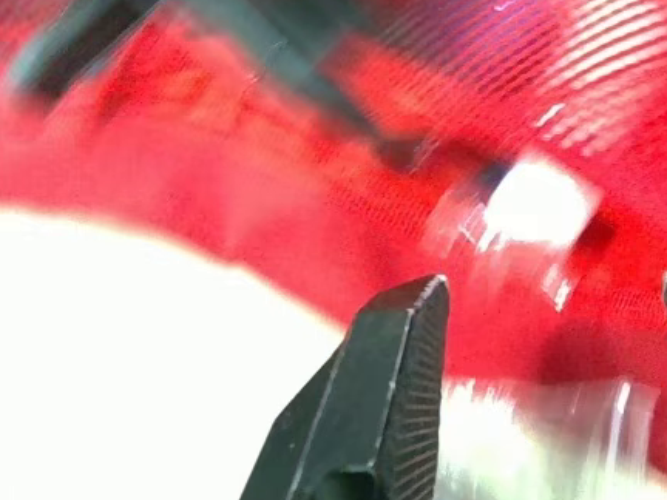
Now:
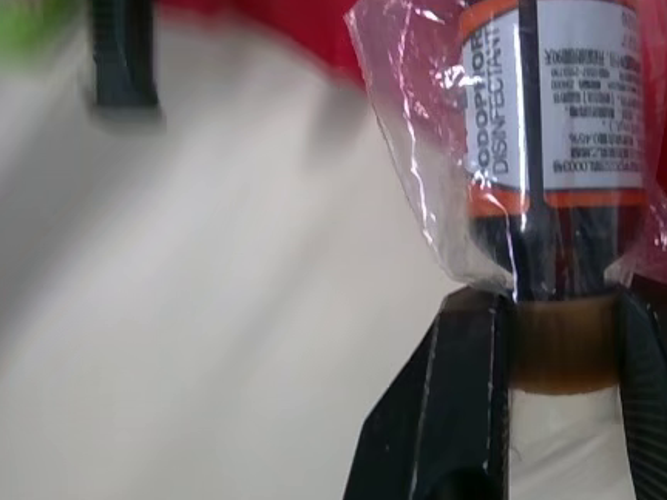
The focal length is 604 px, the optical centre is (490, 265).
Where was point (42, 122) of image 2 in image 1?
out of view
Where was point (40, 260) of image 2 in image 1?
out of view
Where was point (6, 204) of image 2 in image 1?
out of view
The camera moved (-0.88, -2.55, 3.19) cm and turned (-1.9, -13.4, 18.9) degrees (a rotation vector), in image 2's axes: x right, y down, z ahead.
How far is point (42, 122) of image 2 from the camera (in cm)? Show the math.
In image 1: out of view, so can't triangulate
Depth ≈ 23.9 cm
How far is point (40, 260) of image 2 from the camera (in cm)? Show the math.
In image 1: out of view, so can't triangulate
Depth ≈ 21.8 cm
